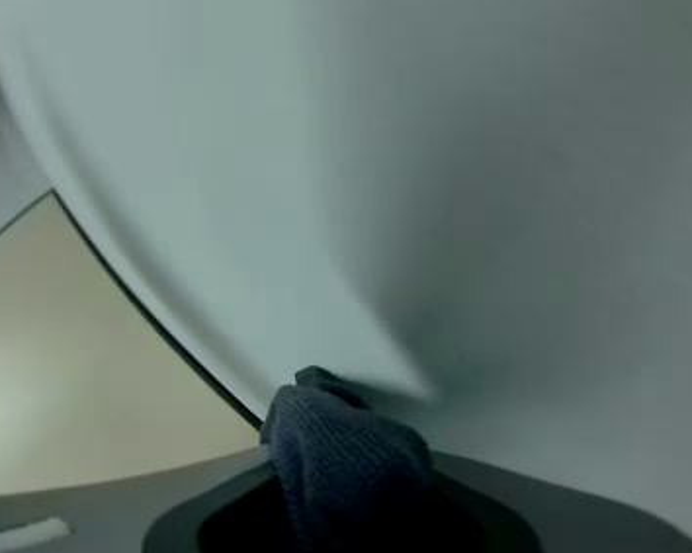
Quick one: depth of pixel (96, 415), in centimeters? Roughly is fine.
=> Maybe 65 centimeters.
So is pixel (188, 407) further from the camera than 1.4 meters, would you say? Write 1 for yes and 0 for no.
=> 0
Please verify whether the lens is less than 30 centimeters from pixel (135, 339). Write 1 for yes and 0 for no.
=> 0
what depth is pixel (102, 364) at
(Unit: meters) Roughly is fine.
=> Close to 0.70 meters.
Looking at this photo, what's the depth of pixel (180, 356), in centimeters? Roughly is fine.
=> It's roughly 79 centimeters from the lens.
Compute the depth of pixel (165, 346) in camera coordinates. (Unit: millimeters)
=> 781 millimeters.
